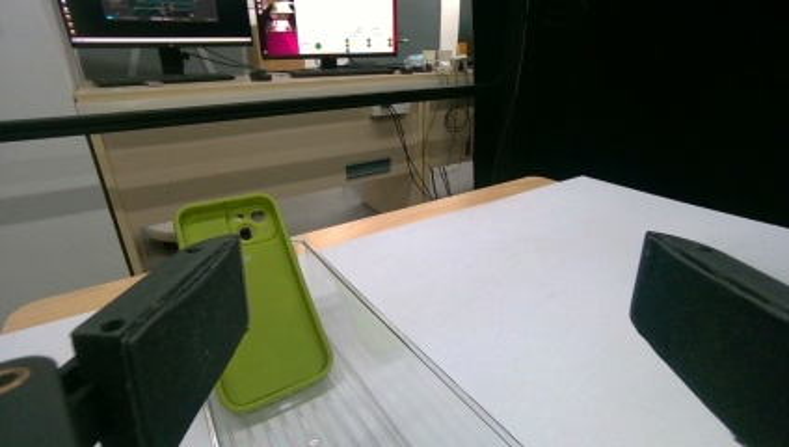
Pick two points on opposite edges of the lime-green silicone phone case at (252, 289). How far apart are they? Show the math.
Real span ≈ 15.1 cm
Edges: (229, 198), (280, 397)
Apparent span = sqrt((280 - 229)^2 + (397 - 198)^2) = 205 px
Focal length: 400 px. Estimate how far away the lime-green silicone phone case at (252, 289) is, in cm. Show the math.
Depth = focal length * real span / apparent span = 400 * 15.1 / 205 = 29.5 cm
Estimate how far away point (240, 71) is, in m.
1.853
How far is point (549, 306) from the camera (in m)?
0.360
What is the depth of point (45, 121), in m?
0.848
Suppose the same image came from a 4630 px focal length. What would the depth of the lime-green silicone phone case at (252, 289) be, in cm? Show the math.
Depth = focal length * real span / apparent span = 4630 * 15.1 / 205 = 341.0 cm
